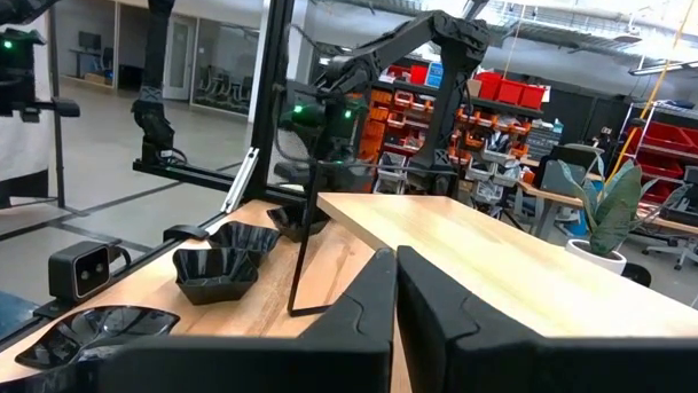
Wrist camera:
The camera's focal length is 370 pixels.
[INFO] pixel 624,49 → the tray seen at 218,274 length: 5.06 metres.
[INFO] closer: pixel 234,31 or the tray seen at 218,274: The tray seen at 218,274.
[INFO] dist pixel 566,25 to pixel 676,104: 1.37 metres.
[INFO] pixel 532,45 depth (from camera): 4.10 metres.
